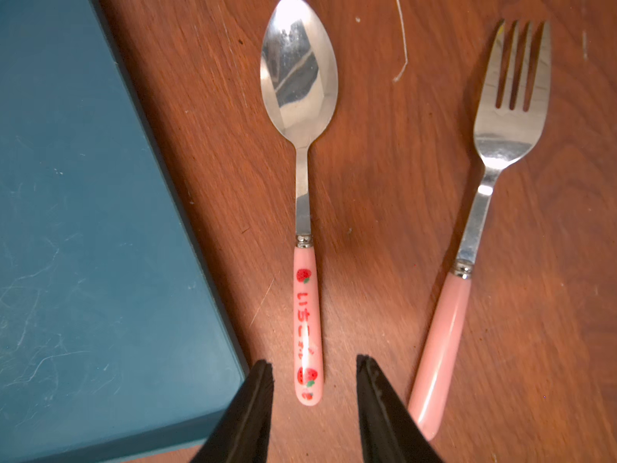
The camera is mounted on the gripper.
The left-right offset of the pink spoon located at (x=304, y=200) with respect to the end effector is 0.7 centimetres to the left.
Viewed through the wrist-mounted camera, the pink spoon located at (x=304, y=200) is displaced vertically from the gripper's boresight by 4.4 centimetres up.
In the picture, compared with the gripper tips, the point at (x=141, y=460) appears lower.
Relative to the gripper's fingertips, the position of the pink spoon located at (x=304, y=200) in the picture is higher.
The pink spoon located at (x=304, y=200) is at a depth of 12.3 centimetres.
